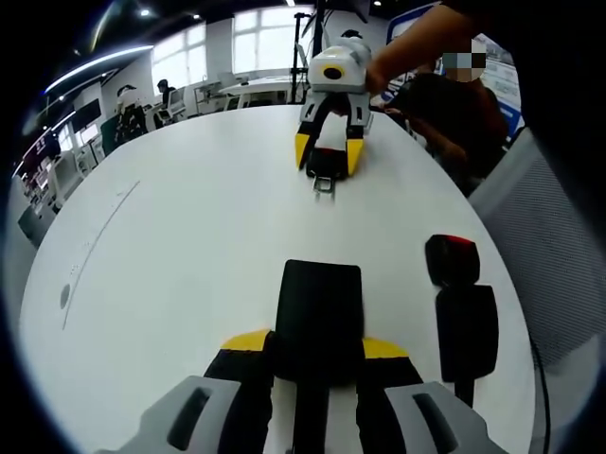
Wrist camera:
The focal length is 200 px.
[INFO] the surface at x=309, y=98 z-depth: 240 mm
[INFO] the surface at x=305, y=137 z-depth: 239 mm
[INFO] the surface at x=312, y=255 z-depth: 165 mm
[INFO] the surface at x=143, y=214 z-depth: 195 mm
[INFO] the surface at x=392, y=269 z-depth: 158 mm
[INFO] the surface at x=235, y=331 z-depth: 121 mm
